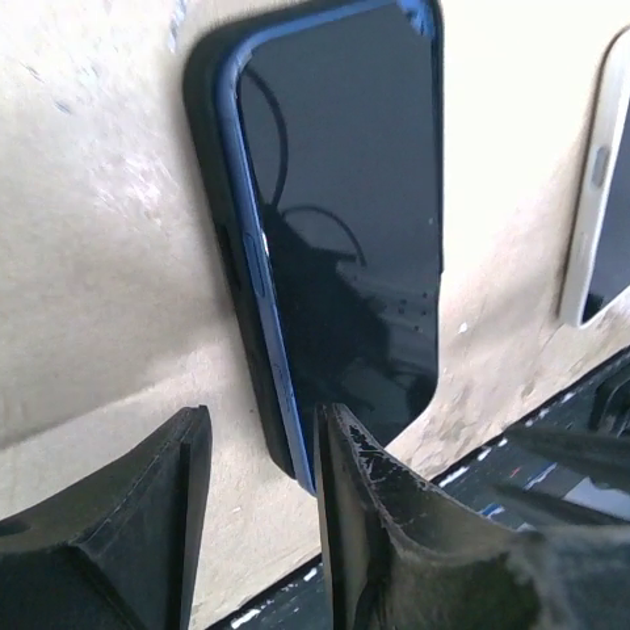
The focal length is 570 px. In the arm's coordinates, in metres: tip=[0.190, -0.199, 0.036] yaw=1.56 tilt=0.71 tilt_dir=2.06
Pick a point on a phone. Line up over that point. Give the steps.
Phone: pixel (311, 91)
Going straight down, the gripper lands at: (210, 366)
Offset right in the picture ≈ 0.024 m
Offset up in the picture ≈ 0.076 m
Picture right, in the arm's axes = (cos(yaw), sin(yaw)) = (cos(1.56), sin(1.56)) = (0.011, 1.000)
Picture up, in the arm's axes = (-sin(yaw), cos(yaw)) = (-1.000, 0.011)
Move = offset right · picture right + offset up · picture up = 0.024 · (0.011, 1.000) + 0.076 · (-1.000, 0.011) = (-0.076, 0.025) m
Target = tip + move = (0.190, -0.199) + (-0.076, 0.025) = (0.114, -0.174) m
Distance to move = √((-0.076)² + 0.025²) = 0.080 m
Lined up before moving (within 0.02 m)? 0.080 ≥ 0.02, so no
